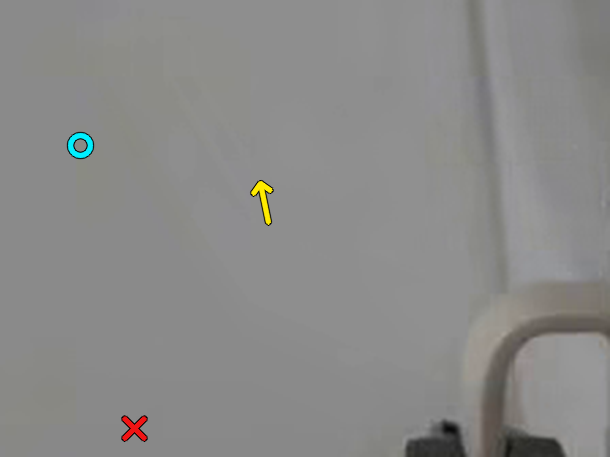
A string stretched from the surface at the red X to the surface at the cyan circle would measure 19 cm.
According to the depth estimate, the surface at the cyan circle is 56 cm from the camera.
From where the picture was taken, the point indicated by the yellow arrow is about 57 cm away.
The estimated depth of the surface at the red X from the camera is 60 cm.
